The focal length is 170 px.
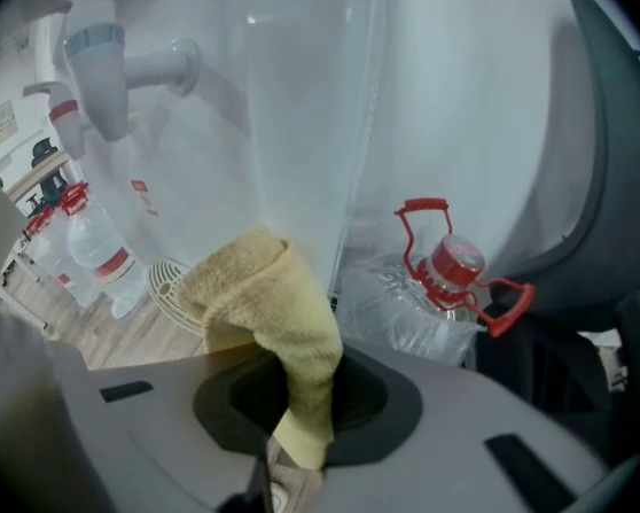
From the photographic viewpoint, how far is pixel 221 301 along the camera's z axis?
0.070 meters

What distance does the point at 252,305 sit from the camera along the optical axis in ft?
0.230

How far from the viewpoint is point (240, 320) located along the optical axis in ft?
0.229

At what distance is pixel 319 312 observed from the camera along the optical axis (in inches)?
3.23

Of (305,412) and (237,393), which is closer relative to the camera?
(237,393)

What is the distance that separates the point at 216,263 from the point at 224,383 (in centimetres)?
5.1

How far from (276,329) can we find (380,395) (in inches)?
1.97

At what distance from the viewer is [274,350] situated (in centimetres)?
7.8

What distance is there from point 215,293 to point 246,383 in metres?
0.042

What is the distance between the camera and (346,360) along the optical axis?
0.079 m

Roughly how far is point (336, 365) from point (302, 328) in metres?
0.029

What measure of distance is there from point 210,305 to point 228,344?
26 mm

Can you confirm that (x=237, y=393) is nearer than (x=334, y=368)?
Yes

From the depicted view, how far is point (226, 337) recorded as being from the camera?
7.9cm

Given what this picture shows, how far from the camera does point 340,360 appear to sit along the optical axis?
3.26 inches

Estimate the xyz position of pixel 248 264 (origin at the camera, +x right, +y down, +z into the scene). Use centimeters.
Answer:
(-3.1, 0.4, 7.4)

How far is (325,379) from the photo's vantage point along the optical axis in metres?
0.080

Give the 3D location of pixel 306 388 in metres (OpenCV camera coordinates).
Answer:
(-0.006, 0.069, 0.080)

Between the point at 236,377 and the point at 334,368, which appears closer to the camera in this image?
the point at 236,377

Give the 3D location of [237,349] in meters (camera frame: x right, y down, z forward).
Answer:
(-0.042, 0.049, 0.080)
